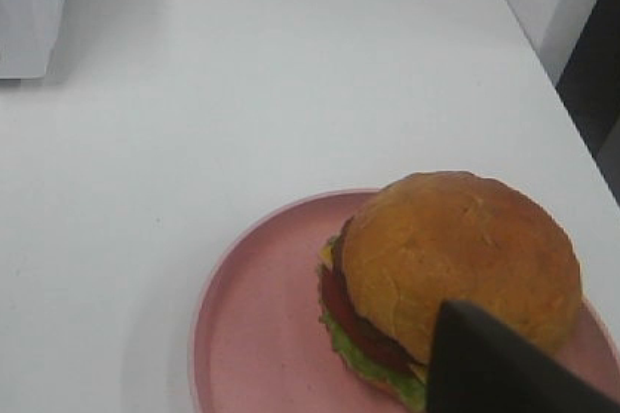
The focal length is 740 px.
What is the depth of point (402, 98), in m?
0.53
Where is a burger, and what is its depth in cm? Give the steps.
Location: (448, 272)
Edge pixels: (329, 332), (563, 229)
Apparent size = sqrt((563 - 329)**2 + (332 - 229)**2) = 256 px
Actual size ~ 11.6 cm
Depth = focal length * actual size / apparent size = 740 * 11.6 / 256 = 33.5 cm
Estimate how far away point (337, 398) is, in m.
0.36
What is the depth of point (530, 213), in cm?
31.8
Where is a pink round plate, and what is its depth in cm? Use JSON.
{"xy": [270, 389], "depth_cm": 36.4}
